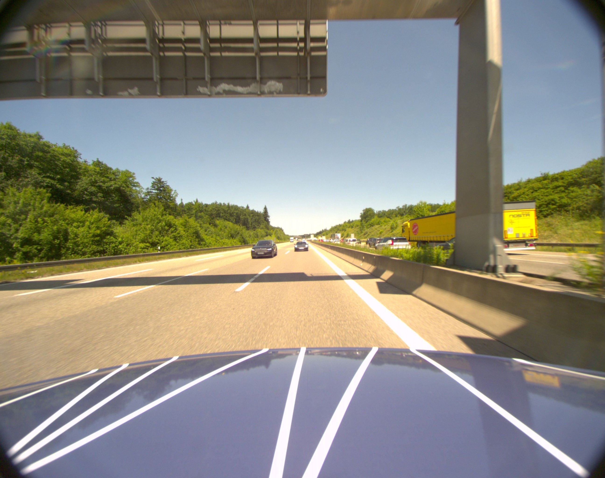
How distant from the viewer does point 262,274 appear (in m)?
10.3

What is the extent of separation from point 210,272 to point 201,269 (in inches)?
87.1

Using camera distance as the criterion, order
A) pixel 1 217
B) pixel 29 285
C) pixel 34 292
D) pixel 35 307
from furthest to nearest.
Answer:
pixel 1 217 → pixel 29 285 → pixel 34 292 → pixel 35 307

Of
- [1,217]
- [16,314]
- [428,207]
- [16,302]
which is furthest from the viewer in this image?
[428,207]

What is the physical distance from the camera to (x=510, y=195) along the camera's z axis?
31795mm

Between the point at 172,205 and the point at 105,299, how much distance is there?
8210 centimetres

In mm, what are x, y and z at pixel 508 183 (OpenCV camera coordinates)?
(32433, -9219, 33725)

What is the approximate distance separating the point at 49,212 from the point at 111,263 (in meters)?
6.21

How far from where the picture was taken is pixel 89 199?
39.5 m

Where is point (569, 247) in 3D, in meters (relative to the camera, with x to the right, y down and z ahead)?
(4.57, 0.10, 3.65)

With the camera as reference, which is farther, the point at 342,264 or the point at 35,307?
the point at 342,264

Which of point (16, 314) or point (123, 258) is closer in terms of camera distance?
point (16, 314)

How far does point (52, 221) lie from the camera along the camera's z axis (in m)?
15.9

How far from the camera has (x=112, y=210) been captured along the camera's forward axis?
47.5m

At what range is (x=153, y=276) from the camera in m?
10.9

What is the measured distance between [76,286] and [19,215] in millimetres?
12082

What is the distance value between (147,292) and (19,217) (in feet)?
54.2

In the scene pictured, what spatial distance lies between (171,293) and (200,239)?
106 ft

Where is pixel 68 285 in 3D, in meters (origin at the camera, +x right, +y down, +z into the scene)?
(-10.24, 1.93, 9.26)

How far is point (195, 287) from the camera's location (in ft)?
26.0

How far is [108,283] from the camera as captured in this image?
30.5ft

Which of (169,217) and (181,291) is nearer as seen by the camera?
(181,291)

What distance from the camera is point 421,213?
57354 mm
